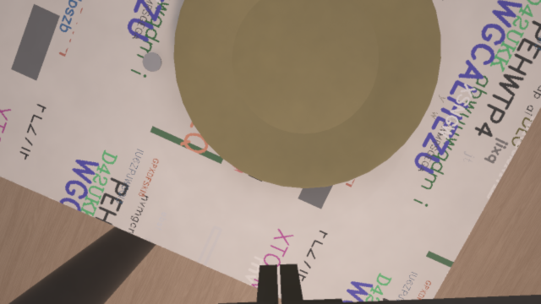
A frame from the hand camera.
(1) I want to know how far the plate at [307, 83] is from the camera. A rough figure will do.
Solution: ~14 in
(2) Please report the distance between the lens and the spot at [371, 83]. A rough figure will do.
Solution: ~14 in
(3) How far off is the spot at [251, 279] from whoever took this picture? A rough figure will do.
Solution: ~15 in
